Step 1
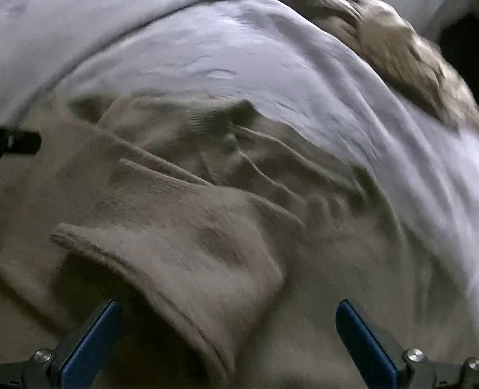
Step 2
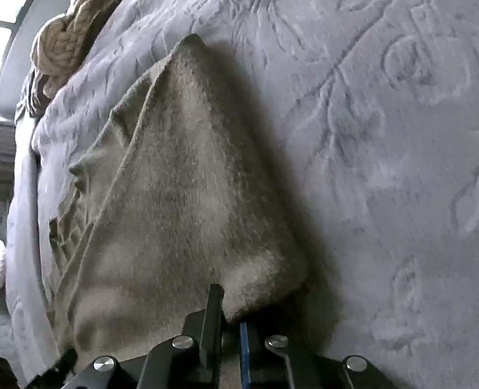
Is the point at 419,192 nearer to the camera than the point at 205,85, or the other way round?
point at 419,192
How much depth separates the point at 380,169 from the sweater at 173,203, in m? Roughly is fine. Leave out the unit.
0.05
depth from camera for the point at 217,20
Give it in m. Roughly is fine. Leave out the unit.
0.13
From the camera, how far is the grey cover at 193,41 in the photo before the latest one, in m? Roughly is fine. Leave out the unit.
0.28
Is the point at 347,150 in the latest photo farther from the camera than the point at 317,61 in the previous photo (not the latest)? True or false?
False.
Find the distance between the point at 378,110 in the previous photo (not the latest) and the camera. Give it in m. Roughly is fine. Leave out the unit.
0.25
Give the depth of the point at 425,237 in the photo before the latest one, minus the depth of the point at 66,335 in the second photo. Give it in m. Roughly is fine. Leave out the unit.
-0.08
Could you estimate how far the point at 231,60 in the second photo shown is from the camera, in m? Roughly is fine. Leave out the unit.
0.12
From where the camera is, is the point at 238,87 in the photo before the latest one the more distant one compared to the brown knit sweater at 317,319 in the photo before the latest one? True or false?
True.
